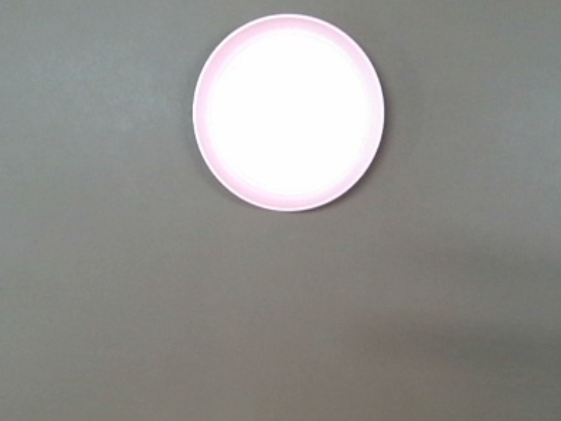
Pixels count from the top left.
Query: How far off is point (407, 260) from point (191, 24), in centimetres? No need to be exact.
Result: 34
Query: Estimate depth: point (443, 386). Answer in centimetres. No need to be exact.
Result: 62
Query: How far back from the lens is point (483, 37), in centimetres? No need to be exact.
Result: 59
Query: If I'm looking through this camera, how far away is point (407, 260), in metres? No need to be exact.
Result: 0.61
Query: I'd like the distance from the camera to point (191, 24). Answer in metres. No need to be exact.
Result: 0.61
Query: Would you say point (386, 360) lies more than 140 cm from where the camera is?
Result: Nope
